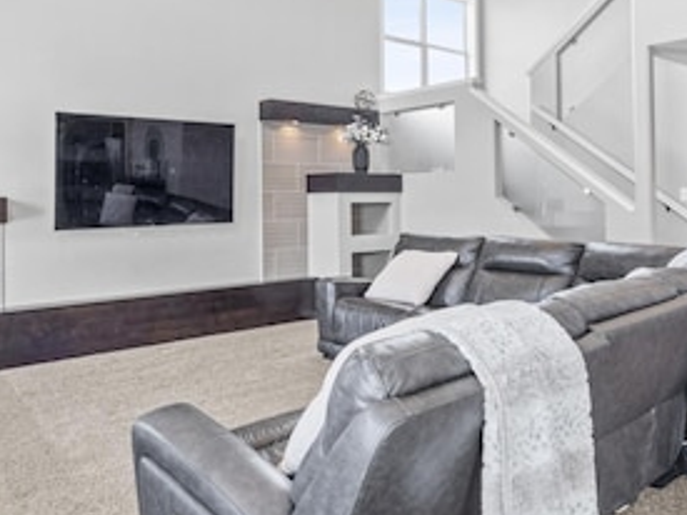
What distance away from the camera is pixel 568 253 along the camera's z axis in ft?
14.6

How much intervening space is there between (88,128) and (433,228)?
342 cm

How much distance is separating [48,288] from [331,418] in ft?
13.7

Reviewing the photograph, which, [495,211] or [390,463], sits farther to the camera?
[495,211]

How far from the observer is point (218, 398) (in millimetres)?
4014

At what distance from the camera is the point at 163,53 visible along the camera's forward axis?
5570 mm

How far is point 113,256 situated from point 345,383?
14.3ft

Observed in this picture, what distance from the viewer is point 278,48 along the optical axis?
645cm

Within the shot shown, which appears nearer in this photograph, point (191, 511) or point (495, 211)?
point (191, 511)

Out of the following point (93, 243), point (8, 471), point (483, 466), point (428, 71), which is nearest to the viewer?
point (483, 466)

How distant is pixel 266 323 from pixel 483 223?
2204 millimetres

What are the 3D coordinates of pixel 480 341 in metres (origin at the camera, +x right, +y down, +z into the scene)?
(0.31, 0.18, 1.63)

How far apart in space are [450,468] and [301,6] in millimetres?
5982

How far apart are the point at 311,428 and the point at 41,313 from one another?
3659 mm

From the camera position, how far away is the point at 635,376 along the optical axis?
2252mm

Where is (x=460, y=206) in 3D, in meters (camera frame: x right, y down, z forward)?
(1.10, -0.53, 6.47)

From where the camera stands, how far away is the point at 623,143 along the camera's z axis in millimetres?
6737

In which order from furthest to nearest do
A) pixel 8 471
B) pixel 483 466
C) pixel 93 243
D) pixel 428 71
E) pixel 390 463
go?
pixel 428 71 > pixel 93 243 > pixel 8 471 > pixel 483 466 > pixel 390 463

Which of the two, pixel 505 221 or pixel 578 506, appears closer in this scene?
pixel 578 506

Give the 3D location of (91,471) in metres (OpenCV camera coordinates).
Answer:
(-1.12, 0.91, 2.98)

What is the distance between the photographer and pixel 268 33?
6.35 metres

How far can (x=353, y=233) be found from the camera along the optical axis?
6832 millimetres

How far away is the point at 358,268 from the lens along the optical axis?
22.6ft
